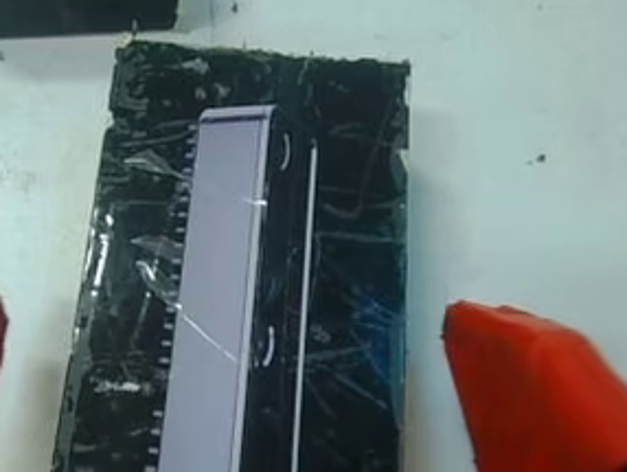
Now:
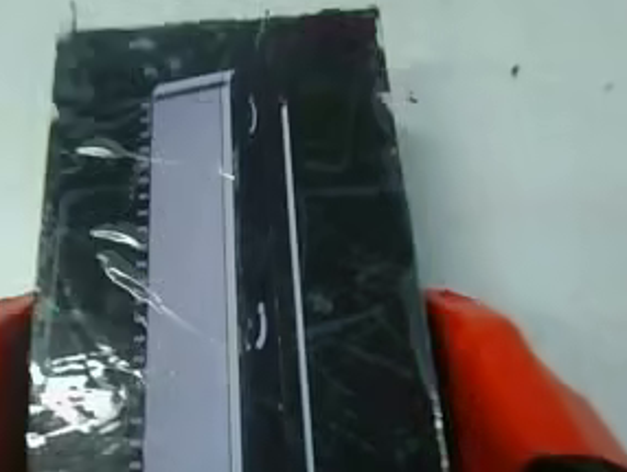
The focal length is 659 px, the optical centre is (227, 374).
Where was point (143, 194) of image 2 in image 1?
moved
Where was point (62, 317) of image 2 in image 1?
moved
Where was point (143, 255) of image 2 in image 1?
moved
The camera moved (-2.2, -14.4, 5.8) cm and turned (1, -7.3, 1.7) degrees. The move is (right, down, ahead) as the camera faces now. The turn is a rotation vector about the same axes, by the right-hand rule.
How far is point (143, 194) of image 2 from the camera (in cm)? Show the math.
Match in image 1: it moved, so can't triangulate
Depth ≈ 11.2 cm
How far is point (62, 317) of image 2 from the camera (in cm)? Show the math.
Match in image 1: it moved, so can't triangulate
Depth ≈ 10.4 cm
